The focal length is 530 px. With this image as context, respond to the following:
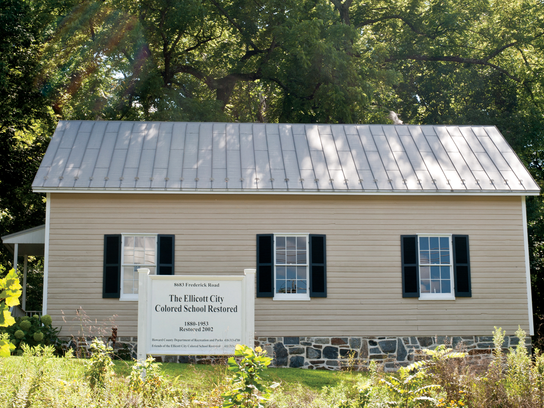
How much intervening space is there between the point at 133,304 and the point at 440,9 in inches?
834

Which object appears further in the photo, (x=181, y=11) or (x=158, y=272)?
(x=181, y=11)

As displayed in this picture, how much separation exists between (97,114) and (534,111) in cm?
1756

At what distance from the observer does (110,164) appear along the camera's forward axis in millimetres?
12188

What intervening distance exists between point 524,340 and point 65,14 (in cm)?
2098

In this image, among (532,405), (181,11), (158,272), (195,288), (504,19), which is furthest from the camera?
(504,19)

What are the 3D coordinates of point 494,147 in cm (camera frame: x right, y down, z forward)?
(573, -146, 1351)

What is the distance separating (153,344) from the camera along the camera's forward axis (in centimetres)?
746

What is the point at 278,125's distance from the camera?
14382 millimetres

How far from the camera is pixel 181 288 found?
765cm

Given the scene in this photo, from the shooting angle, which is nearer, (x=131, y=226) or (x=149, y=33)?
(x=131, y=226)

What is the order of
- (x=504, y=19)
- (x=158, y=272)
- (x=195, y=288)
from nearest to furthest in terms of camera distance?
(x=195, y=288) < (x=158, y=272) < (x=504, y=19)

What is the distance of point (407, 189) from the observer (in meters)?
11.8

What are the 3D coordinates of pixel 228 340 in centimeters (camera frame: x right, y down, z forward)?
(-62, 197, 758)

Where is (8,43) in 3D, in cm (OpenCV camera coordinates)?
(-944, -573, 1884)

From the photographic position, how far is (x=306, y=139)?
13707 millimetres

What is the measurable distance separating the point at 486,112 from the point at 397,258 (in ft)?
44.9

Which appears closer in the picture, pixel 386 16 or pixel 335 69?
pixel 335 69

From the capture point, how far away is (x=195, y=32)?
919 inches

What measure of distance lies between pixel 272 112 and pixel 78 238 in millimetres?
15573

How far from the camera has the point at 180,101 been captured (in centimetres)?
2066

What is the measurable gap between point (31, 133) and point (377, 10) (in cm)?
1827

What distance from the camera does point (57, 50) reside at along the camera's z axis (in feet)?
67.1
